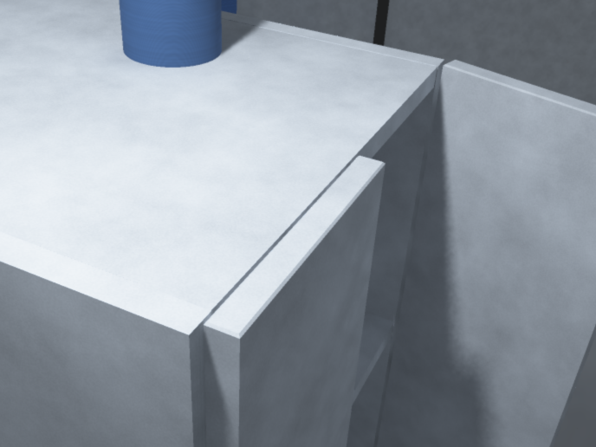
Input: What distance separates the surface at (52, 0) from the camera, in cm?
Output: About 51.3 centimetres.
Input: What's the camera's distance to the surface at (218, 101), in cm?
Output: About 38.7 centimetres.
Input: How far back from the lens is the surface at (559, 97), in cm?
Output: About 41.8 centimetres.
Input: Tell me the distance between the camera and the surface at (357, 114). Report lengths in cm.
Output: About 38.3 centimetres.
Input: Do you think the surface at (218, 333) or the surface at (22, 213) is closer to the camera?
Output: The surface at (218, 333).
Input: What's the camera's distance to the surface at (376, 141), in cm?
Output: About 37.1 centimetres.
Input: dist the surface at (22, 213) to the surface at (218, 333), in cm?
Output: About 10.5 centimetres.
